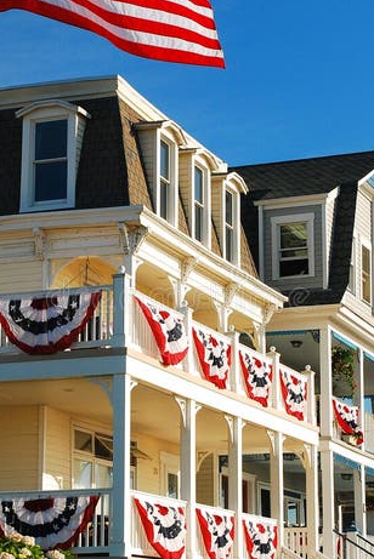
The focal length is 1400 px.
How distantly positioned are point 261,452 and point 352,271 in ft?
16.2

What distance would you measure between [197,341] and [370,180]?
12.4m

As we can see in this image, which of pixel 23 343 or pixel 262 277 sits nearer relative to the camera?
pixel 23 343

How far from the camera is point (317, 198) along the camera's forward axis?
111ft

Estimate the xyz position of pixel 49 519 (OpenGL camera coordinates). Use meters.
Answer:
(-2.12, -3.70, -21.46)

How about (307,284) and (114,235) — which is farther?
(307,284)

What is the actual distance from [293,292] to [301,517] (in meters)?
11.5

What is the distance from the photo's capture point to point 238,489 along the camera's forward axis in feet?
86.0

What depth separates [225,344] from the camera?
86.8ft

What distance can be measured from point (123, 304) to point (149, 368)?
1424mm

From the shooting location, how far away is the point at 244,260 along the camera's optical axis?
3251cm

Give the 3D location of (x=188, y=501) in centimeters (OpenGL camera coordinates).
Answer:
(3, -384, -2407)

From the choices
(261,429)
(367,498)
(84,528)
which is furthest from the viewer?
(367,498)

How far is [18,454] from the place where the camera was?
2521cm

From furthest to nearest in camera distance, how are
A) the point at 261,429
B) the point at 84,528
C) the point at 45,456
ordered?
1. the point at 261,429
2. the point at 45,456
3. the point at 84,528

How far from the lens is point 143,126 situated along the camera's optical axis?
27093 millimetres

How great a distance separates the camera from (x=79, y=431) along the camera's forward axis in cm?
2670

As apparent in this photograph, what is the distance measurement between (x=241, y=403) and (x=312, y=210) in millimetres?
8018

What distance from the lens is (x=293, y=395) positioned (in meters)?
30.2

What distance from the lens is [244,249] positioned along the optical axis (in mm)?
32883

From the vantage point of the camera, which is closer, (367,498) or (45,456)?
(45,456)

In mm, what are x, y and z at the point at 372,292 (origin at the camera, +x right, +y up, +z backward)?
(4756, -343, -35855)

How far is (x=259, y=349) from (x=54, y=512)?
37.0 ft
